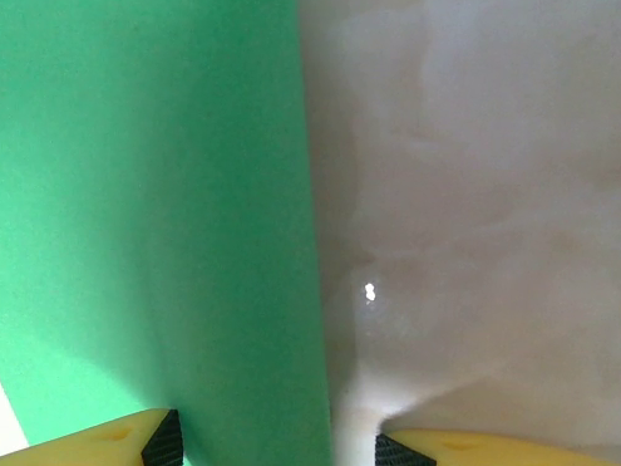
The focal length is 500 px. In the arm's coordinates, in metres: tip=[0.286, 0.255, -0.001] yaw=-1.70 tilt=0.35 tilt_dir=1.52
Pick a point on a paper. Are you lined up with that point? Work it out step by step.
Paper: at (114, 190)
Spot straight below the gripper: (293, 432)
Offset right in the picture ~ -0.026 m
Offset up in the picture ~ 0.047 m
Picture right, in the arm's axes = (cos(yaw), sin(yaw)) = (cos(-1.70), sin(-1.70)) = (-0.129, -0.992)
Picture up, in the arm's axes = (-sin(yaw), cos(yaw)) = (0.992, -0.129)
Move = offset right * picture right + offset up * picture up = -0.026 * (-0.129, -0.992) + 0.047 * (0.992, -0.129) = (0.050, 0.020) m
New position = tip + move = (0.286, 0.255) + (0.050, 0.020) = (0.336, 0.275) m
Distance to move = sqrt(0.050**2 + 0.020**2) = 0.054 m
Lined up (within 0.02 m)? 0.054 >= 0.02, so no
